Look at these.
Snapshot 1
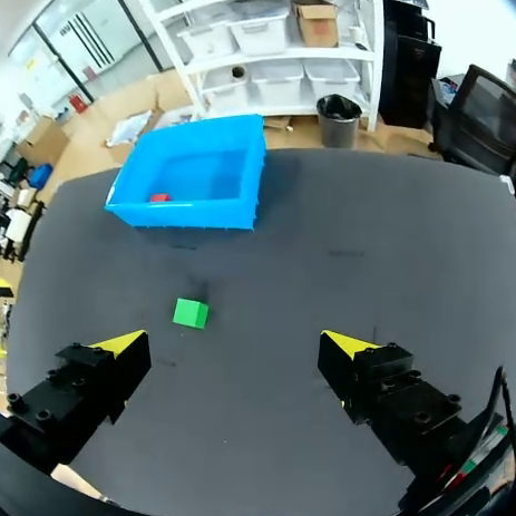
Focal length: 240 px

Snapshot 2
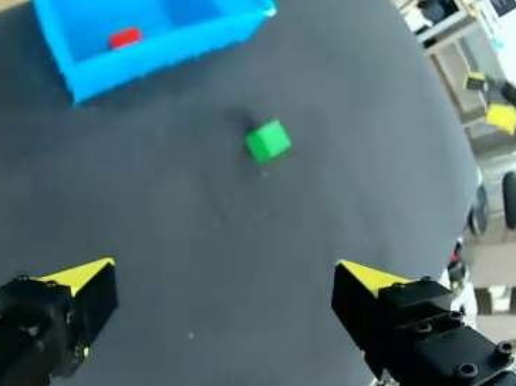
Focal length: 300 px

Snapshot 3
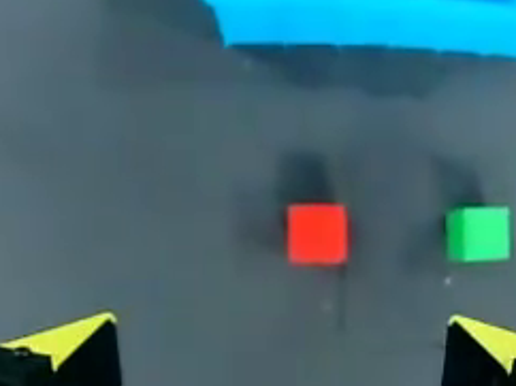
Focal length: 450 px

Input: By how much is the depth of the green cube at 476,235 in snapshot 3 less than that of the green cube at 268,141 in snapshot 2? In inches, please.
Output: 2.4 inches
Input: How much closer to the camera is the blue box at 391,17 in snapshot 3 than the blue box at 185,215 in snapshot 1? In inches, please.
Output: 2.2 inches
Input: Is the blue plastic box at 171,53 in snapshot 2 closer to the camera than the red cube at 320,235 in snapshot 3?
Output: no
